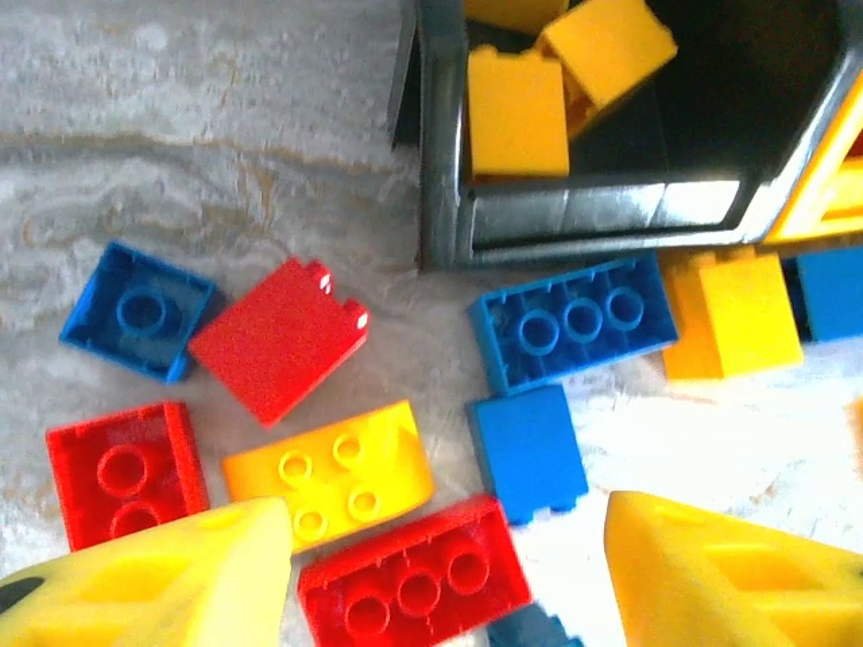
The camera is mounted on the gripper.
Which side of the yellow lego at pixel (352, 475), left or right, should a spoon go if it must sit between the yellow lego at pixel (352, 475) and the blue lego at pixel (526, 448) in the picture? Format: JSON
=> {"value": "right"}
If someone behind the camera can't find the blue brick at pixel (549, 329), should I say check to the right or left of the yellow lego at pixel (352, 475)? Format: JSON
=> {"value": "right"}
